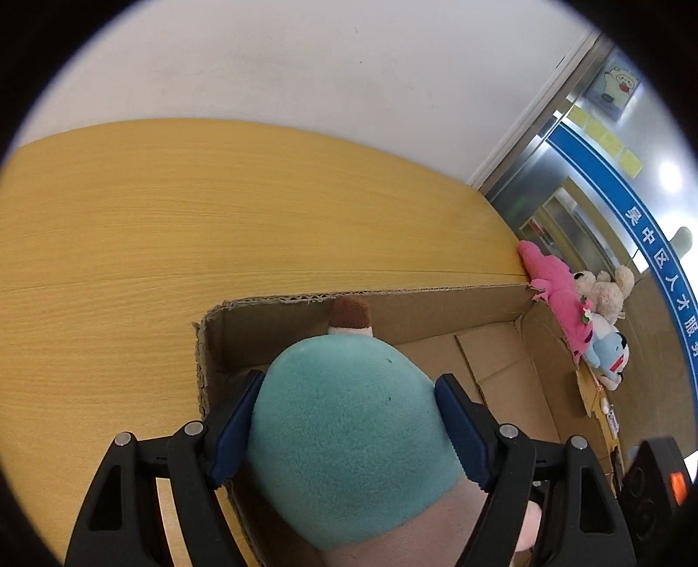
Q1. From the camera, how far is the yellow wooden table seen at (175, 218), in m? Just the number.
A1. 0.197

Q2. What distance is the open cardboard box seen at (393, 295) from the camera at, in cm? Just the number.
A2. 16.0

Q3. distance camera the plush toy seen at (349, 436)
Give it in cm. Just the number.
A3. 8.1

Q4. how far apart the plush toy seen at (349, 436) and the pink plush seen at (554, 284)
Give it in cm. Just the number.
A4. 51.0

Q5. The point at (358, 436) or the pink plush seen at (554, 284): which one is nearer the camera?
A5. point at (358, 436)

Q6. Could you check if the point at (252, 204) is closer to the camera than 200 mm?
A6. No

